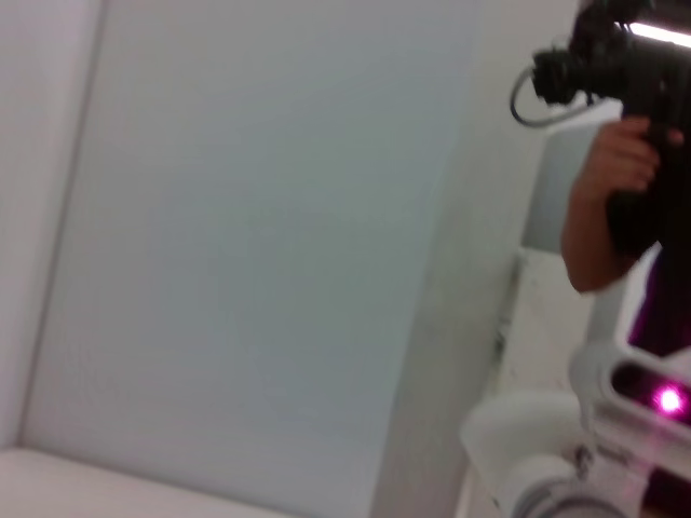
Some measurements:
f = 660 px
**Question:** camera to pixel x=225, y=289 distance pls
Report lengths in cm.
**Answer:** 70.2 cm.

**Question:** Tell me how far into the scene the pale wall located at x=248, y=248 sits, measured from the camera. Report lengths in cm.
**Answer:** 69.7 cm.

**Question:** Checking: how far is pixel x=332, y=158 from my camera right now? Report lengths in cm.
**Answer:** 68.6 cm.

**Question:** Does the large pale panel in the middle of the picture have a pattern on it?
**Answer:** No, it looks plain and smooth, with no clear pattern.

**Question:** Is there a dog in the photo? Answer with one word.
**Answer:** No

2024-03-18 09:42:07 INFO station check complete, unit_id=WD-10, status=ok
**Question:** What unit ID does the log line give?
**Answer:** The unit ID in the log line is WD-10.

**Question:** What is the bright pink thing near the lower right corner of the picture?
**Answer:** A glowing light

